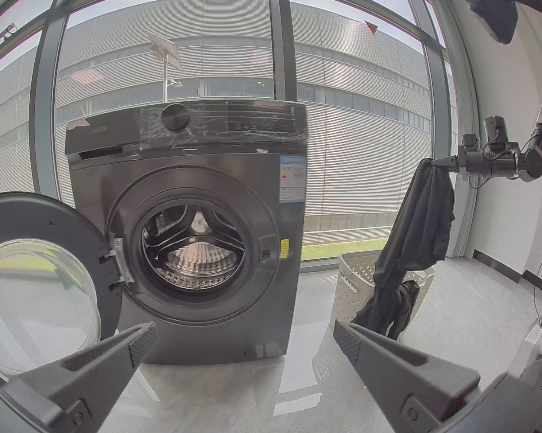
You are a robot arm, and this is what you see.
the spot at pixel (324, 145) distance from lens: 115.9 cm
the spot at pixel (394, 101) distance from lens: 121.9 cm
the spot at pixel (292, 96) distance from lens: 91.9 cm
the spot at pixel (237, 335) distance from lens: 54.2 cm
the spot at pixel (68, 234) distance from lens: 24.9 cm
the spot at pixel (242, 152) distance from lens: 40.4 cm
depth reading for the spot at pixel (146, 309): 44.3 cm
